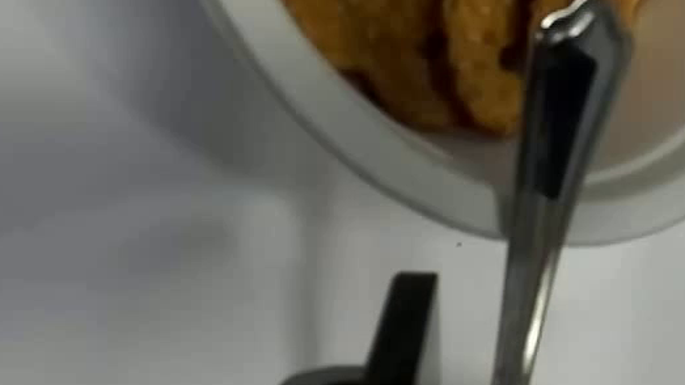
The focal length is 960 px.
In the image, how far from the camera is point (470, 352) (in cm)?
22.9

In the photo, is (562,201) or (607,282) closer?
(562,201)

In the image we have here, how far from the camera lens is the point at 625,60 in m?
0.14

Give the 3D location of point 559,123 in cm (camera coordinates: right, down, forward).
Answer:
(3.3, -1.0, 14.2)

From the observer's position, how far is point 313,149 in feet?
0.69

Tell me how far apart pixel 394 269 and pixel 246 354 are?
3.8cm

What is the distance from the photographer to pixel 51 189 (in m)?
0.19

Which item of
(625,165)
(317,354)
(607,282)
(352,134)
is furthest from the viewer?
(607,282)

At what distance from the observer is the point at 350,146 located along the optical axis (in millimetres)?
141

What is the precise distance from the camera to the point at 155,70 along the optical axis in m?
0.20

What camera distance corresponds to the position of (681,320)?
0.26 metres

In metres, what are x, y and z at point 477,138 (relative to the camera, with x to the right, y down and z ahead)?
(0.026, -0.011, 0.187)

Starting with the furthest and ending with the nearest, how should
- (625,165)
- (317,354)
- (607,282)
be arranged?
(607,282), (317,354), (625,165)

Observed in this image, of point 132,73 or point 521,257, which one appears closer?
point 521,257

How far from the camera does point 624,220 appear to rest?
0.564 ft

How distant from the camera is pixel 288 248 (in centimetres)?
20.9

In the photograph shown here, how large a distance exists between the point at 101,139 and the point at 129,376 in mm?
46

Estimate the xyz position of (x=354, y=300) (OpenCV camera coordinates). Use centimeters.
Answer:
(0.3, 2.4, 21.5)

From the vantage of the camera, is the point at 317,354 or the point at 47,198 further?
the point at 317,354

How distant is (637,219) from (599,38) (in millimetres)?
48

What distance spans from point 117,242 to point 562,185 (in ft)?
0.30

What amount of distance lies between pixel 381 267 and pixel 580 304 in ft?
0.19

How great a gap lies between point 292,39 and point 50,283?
79mm
